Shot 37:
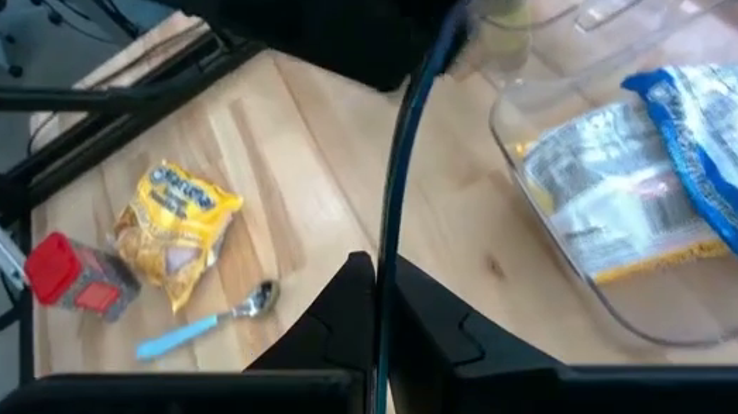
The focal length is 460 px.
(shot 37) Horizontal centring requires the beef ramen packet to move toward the left.
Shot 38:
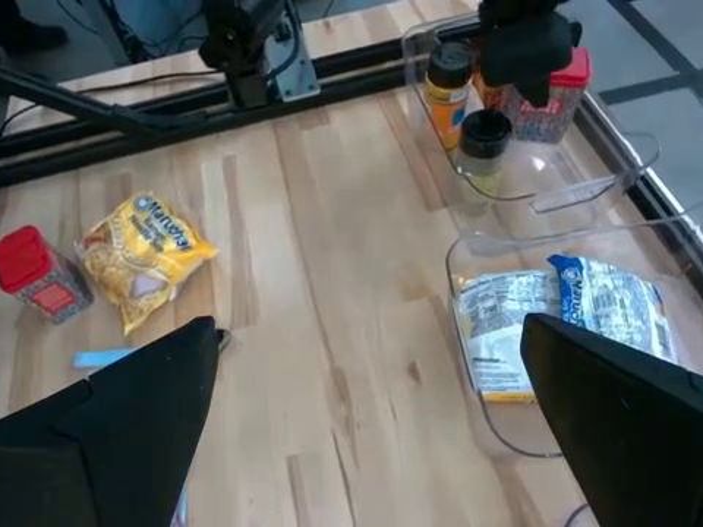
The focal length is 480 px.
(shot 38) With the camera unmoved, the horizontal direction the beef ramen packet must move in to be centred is right.
